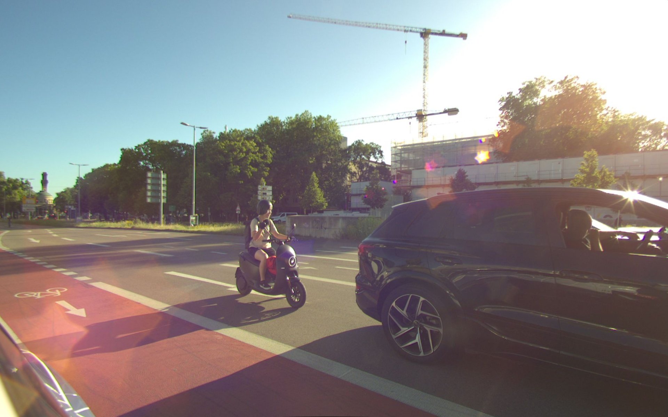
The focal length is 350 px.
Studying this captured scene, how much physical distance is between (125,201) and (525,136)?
7893 cm

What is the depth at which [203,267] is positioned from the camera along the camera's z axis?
9536 millimetres

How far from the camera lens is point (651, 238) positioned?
3.44 metres

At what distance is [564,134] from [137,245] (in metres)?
61.0

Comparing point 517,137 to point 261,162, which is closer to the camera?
point 517,137

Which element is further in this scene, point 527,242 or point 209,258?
point 209,258

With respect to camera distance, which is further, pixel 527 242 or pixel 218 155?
pixel 218 155

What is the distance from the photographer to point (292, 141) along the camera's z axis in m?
80.0

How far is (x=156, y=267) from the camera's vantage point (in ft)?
31.6

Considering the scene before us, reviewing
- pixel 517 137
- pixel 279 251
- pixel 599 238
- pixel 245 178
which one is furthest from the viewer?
pixel 245 178

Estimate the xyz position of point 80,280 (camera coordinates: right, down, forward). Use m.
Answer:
(-5.55, 1.60, 7.77)

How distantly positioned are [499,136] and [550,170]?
19.5 metres

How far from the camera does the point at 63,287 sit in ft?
23.2

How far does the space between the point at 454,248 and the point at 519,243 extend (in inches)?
20.3

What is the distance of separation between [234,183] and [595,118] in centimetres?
5436

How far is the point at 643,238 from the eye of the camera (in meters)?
3.51

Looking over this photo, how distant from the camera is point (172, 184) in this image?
244 ft

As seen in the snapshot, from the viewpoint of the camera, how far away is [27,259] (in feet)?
38.8

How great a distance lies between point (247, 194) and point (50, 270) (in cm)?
5424

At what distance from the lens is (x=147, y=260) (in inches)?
441

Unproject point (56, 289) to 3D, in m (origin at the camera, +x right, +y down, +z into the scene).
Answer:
(-5.44, 1.60, 6.94)

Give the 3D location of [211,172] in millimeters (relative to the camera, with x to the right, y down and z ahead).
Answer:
(-21958, -6322, 64975)

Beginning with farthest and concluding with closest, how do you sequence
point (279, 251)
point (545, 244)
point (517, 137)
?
1. point (517, 137)
2. point (279, 251)
3. point (545, 244)
